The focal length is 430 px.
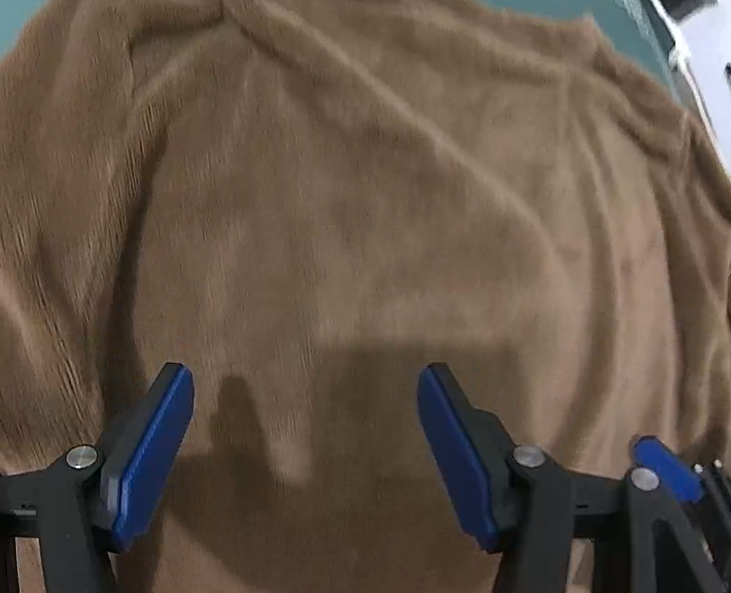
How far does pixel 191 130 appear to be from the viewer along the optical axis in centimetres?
14.1

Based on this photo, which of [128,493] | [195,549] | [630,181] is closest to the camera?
[128,493]

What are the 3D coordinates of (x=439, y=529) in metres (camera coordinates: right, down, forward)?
(0.032, 0.091, 0.150)

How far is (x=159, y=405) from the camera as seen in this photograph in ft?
0.288

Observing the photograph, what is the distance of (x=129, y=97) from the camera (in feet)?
0.416

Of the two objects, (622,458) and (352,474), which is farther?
(622,458)

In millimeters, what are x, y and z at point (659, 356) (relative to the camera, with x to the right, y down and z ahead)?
(176, 39, 212)

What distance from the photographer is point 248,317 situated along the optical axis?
0.143m

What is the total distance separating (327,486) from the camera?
141mm

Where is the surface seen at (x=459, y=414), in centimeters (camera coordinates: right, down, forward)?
(2.2, 2.7, 9.4)

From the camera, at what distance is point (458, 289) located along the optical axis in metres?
0.169

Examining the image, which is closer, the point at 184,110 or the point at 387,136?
the point at 184,110

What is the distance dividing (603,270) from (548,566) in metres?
0.171

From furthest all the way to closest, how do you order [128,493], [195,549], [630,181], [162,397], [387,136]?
[630,181] → [387,136] → [195,549] → [162,397] → [128,493]

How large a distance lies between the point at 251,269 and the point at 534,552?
122 millimetres

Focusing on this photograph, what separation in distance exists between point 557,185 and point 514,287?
5.9cm

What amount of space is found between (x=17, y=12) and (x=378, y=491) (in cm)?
25.4

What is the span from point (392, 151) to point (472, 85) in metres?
0.055

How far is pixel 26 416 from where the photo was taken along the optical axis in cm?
9.3

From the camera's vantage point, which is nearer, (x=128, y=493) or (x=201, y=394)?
(x=128, y=493)

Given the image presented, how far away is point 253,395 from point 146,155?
92mm

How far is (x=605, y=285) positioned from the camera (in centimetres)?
18.9

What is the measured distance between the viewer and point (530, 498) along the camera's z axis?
0.227ft
